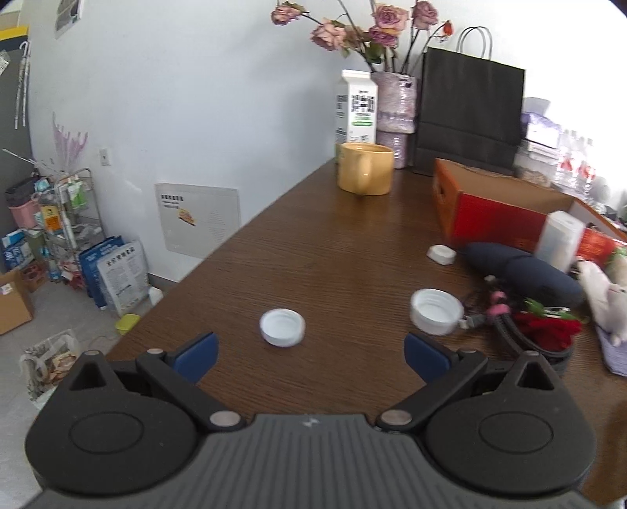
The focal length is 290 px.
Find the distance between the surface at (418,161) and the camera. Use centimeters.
64.2 centimetres
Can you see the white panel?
yes
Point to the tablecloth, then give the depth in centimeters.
I'd need a view that shows the tablecloth, and this one doesn't.
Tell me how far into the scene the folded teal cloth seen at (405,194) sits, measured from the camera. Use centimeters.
I can't find the folded teal cloth in this picture.
